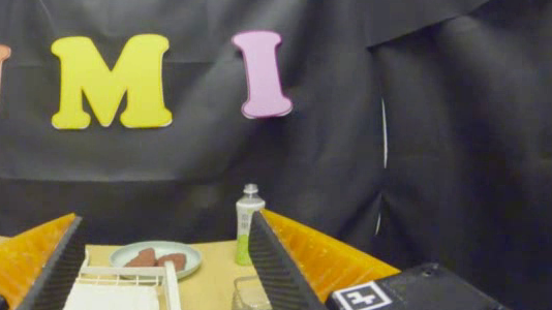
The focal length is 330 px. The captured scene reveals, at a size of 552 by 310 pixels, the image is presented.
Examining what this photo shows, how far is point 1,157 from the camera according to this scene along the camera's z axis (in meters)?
0.706

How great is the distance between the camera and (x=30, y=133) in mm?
740

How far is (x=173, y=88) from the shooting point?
0.908 meters

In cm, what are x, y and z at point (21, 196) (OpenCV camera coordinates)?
(-69.1, 18.0, 74.0)

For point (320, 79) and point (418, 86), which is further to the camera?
point (320, 79)

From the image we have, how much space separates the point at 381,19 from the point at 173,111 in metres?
0.788

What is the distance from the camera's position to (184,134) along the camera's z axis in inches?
36.35

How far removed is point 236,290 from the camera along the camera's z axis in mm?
463

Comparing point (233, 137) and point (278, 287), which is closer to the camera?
point (278, 287)

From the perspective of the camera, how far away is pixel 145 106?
87.6 centimetres

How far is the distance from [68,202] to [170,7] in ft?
2.437

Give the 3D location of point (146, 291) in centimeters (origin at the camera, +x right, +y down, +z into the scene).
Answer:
(-20.2, 29.6, 52.3)

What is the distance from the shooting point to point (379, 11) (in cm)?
102.7

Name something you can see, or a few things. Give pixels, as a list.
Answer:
- slim bottle (244,220)

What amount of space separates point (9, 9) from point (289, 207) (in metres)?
1.134

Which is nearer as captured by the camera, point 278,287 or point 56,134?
point 278,287

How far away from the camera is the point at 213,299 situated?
1.752 feet

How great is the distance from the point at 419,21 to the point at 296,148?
597mm
